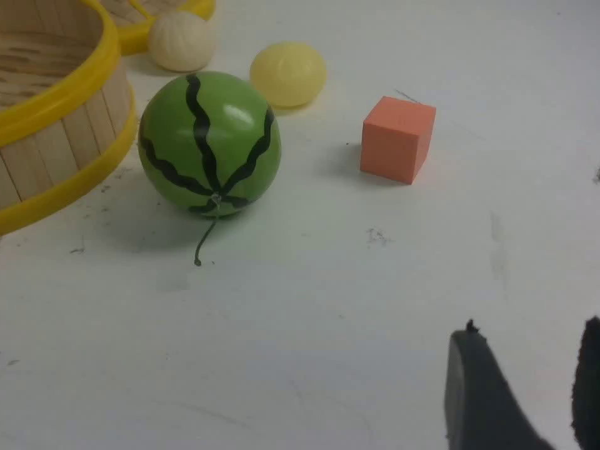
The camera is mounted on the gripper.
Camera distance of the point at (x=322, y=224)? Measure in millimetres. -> 323 millimetres
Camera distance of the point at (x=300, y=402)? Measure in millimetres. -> 241 millimetres
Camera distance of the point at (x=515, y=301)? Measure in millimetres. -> 279 millimetres
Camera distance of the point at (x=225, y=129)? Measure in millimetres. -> 278 millimetres
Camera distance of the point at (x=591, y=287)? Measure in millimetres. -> 285 millimetres
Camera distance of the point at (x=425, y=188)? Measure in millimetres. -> 343 millimetres
